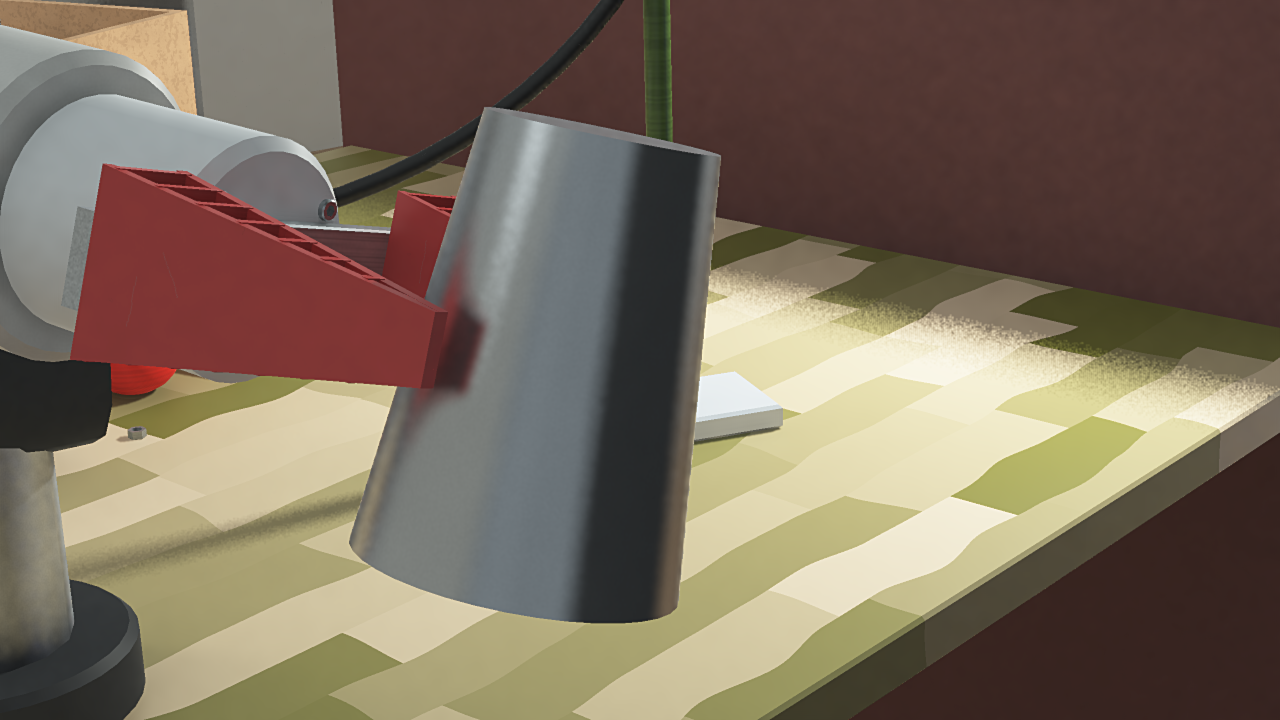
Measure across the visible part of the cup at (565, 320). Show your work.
Actual size ≈ 9.1 cm
Edge pixels: (505, 612), (605, 128)
Apparent size = sqrt((605 - 505)^2 + (612 - 128)^2) = 494 px
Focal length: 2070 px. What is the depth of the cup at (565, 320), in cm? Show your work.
Distance from the camera = focal length * actual size / apparent size = 2070 * 9.1 / 494 = 38.1 cm
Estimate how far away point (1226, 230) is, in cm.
139.9
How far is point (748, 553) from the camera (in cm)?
106.9
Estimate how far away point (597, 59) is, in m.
1.735
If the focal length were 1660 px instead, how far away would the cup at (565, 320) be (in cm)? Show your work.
Distance from the camera = focal length * actual size / apparent size = 1660 * 9.1 / 494 = 30.6 cm
